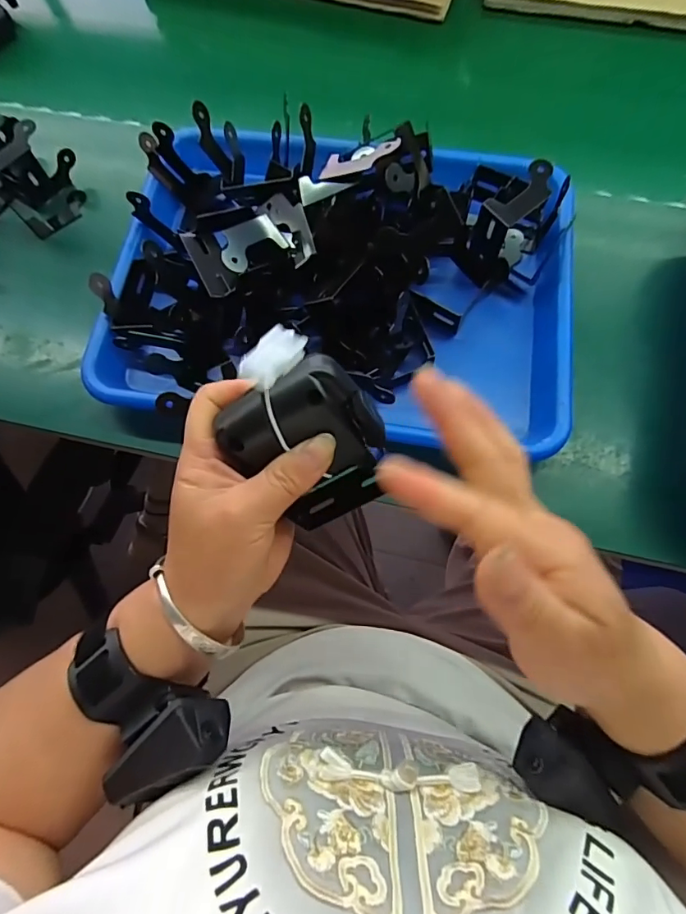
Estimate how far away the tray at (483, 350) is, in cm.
33.1
